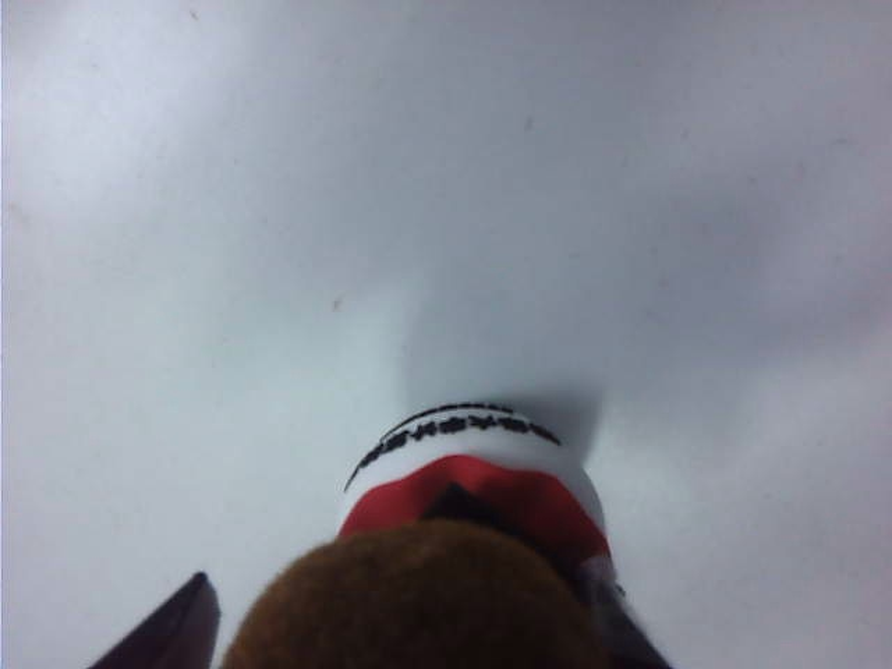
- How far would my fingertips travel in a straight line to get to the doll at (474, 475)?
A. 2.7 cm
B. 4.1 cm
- A
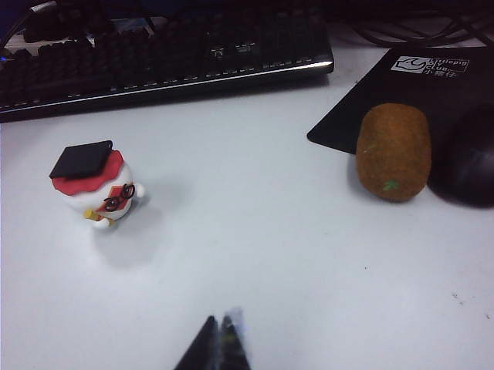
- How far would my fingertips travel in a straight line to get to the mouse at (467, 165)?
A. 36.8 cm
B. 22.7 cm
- B
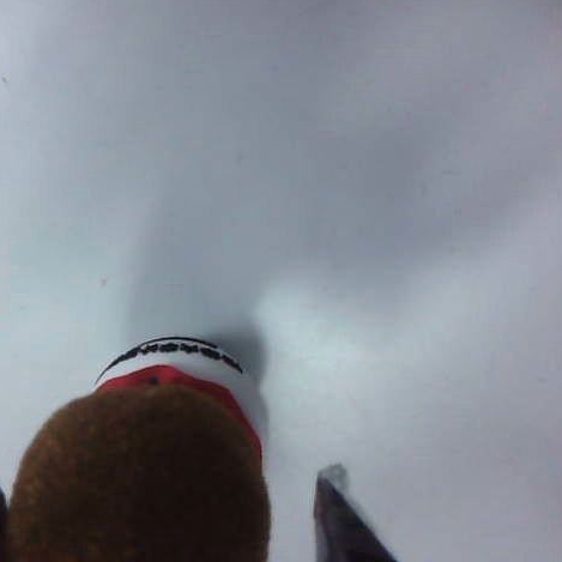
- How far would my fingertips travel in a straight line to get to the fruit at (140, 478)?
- 1.5 cm
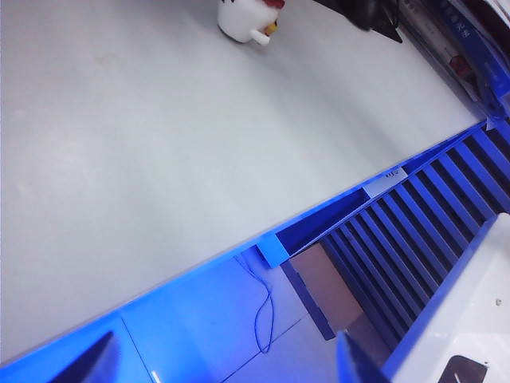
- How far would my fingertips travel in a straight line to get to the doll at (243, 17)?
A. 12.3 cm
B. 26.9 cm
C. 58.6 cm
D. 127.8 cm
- B
